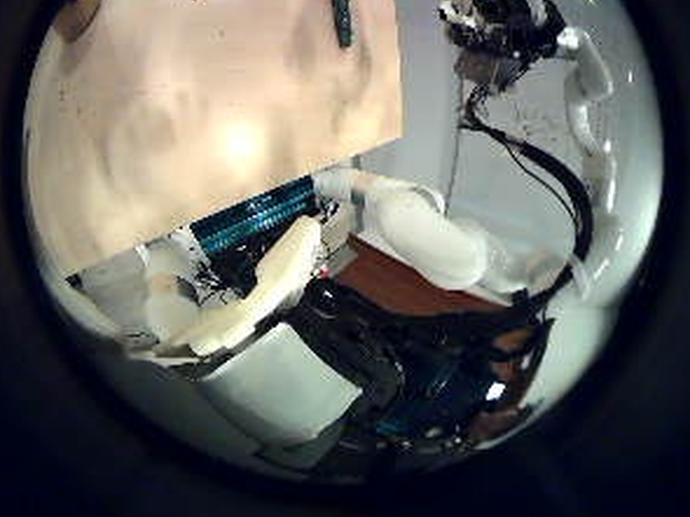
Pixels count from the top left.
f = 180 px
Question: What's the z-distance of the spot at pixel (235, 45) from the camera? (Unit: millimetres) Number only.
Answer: 103

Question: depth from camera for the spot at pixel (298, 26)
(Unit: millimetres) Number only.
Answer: 124

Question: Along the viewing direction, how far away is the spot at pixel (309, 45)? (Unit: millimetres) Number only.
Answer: 168

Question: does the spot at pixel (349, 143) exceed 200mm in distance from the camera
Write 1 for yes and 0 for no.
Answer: 1

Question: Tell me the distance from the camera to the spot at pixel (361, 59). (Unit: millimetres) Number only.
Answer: 261

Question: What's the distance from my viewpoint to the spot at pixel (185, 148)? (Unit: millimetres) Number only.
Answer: 180

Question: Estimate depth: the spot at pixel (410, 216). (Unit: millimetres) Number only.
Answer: 293

